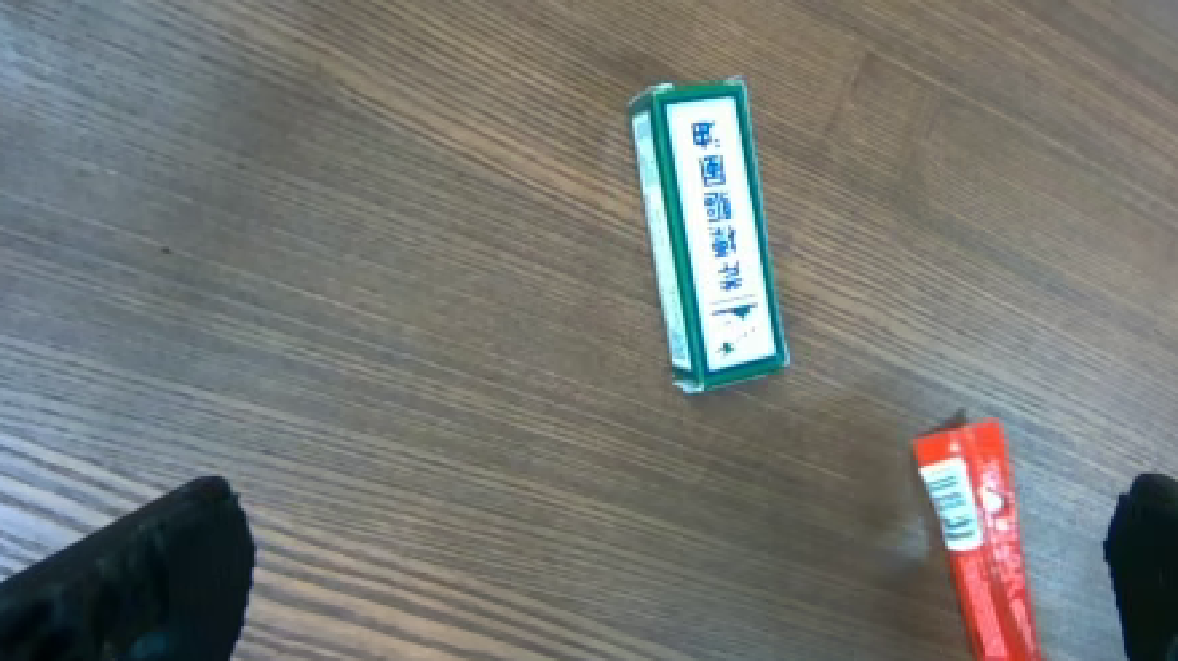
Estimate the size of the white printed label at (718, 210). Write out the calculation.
Physical size: about 8.3 cm
Endpoints: (702, 99), (741, 361)
Size in the image = sqrt((741 - 702)^2 + (361 - 99)^2) = 265 px
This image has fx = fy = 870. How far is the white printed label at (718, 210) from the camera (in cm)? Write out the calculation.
Distance = focal length * physical size / size in the image = 870 * 8.3 / 265 = 27.2 cm
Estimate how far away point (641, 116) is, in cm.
27.7
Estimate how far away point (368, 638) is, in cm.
26.0
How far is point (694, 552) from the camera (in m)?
0.29
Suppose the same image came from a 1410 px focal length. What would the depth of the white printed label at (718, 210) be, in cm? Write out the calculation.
Distance = focal length * physical size / size in the image = 1410 * 8.3 / 265 = 44.2 cm
